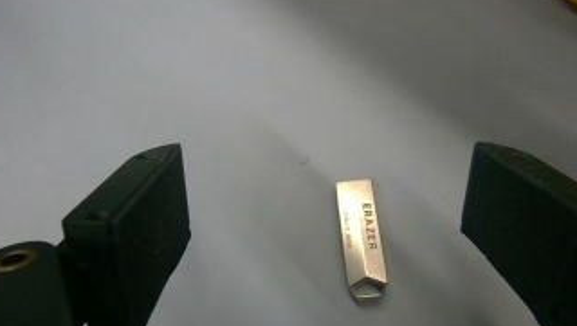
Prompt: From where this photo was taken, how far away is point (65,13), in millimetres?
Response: Approximately 200 millimeters

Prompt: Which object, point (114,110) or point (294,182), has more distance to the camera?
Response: Point (114,110)

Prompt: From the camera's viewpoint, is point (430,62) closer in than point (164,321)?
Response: Nope

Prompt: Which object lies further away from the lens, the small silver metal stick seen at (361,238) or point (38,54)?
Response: Point (38,54)

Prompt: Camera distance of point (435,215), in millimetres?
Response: Approximately 122 millimeters

